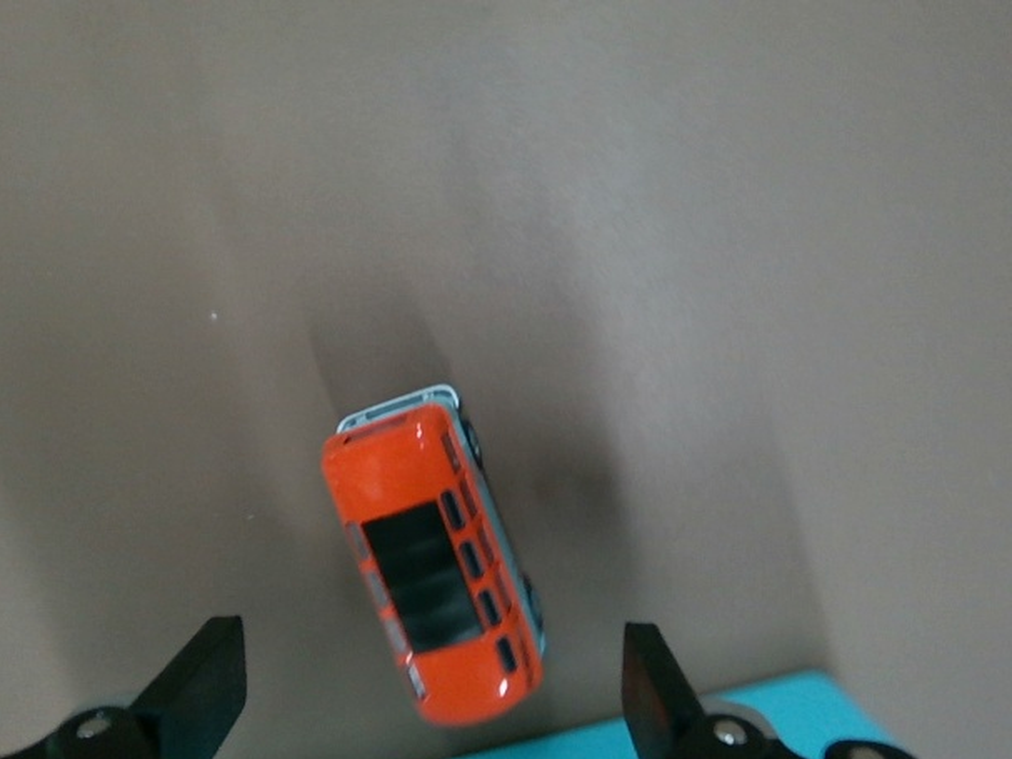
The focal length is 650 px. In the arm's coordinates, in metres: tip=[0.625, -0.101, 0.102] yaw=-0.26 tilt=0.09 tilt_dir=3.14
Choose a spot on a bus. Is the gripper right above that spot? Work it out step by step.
Bus: pixel (437, 567)
Going straight down, the gripper lands at: (461, 564)
Gap right in the image ≈ -0.008 m
Gap up in the image ≈ -0.002 m
Image right, in the arm's axes = (cos(yaw), sin(yaw)) = (cos(-0.26), sin(-0.26)) = (0.966, -0.257)
Image up, in the arm's axes = (-sin(yaw), cos(yaw)) = (0.257, 0.966)
Move = gap right × image right + gap up × image up = -0.008 × (0.966, -0.257) + (-0.002) × (0.257, 0.966) = (-0.008, 0.000) m
New position = tip + move = (0.625, -0.101) + (-0.008, 0.000) = (0.617, -0.101) m
Length of the move = √((-0.008)² + 0.000²) = 0.008 m
Lined up (within 0.02 m)? 0.008 < 0.02, so yes
